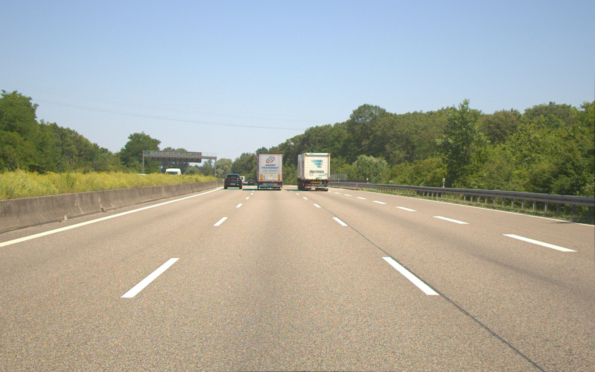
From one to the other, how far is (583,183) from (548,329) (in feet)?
117

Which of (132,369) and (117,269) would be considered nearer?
(132,369)

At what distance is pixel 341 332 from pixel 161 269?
6.87 meters

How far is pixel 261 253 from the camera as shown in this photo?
19.8 metres

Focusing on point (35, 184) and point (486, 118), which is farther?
point (486, 118)

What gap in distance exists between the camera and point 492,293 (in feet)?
44.8

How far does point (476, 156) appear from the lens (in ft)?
248

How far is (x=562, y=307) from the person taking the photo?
40.0ft

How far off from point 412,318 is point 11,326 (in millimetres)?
4083

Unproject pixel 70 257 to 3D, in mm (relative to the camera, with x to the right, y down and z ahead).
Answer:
(-3982, 1330, 18798)

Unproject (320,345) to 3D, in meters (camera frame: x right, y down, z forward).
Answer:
(0.22, 1.43, 9.35)

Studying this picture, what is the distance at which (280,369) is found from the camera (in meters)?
8.26

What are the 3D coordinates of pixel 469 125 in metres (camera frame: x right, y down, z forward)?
(12.45, -4.06, 76.18)

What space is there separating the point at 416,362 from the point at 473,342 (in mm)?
1275

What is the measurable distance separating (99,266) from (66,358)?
8.53 meters

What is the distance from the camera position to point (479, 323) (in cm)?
1080

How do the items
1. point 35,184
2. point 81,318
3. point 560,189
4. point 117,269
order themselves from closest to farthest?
point 81,318
point 117,269
point 35,184
point 560,189

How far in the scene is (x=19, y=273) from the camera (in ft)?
51.8

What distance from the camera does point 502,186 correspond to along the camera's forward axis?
59.5 meters

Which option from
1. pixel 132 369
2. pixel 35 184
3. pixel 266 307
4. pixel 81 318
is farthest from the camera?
pixel 35 184

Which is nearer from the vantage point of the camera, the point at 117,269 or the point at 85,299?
the point at 85,299

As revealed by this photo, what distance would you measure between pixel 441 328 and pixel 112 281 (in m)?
5.81

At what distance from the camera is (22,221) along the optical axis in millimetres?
28245
